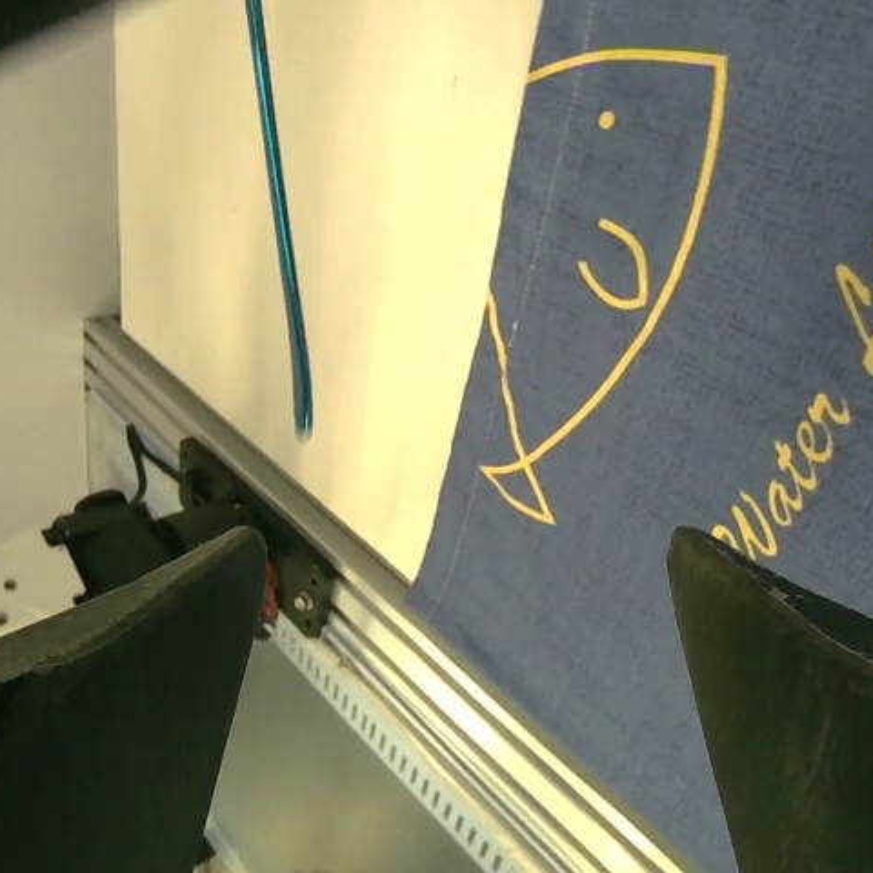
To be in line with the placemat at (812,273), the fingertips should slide 4.5 in right.
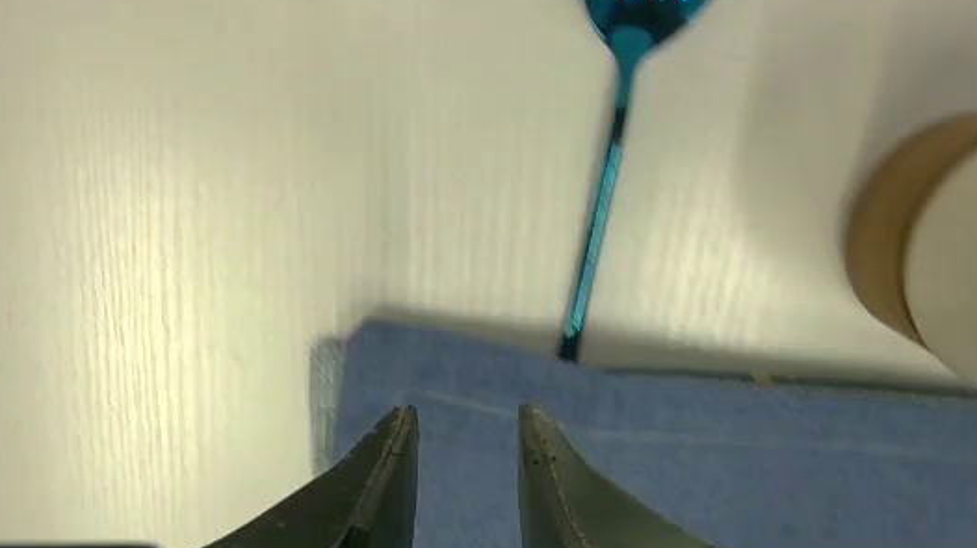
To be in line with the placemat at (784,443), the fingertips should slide 4.1 in right.
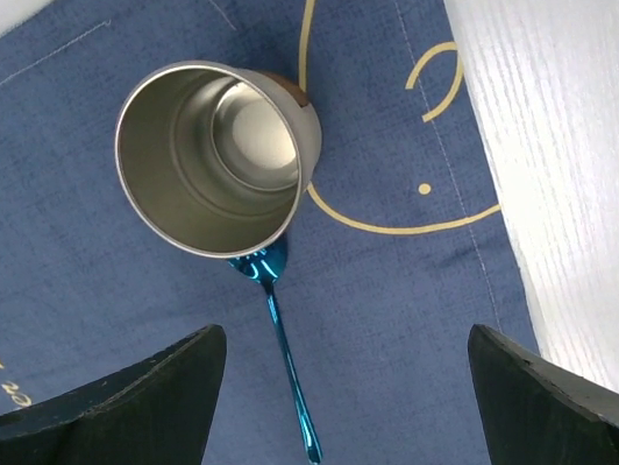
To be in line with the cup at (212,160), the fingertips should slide 3.0 in left.
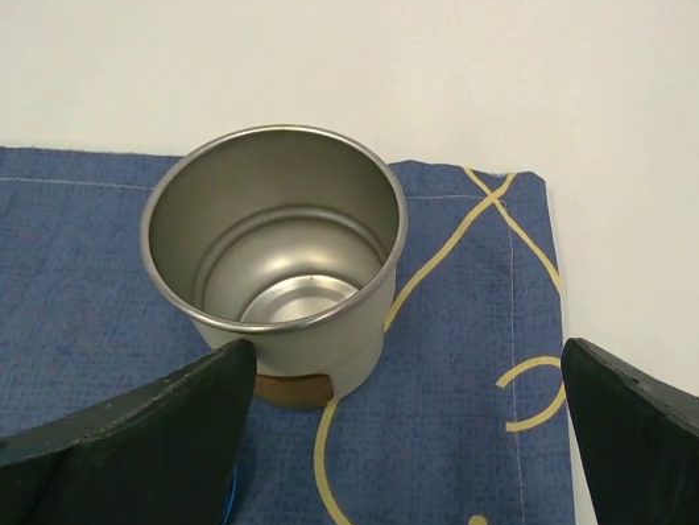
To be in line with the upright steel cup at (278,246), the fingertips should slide 2.0 in left.
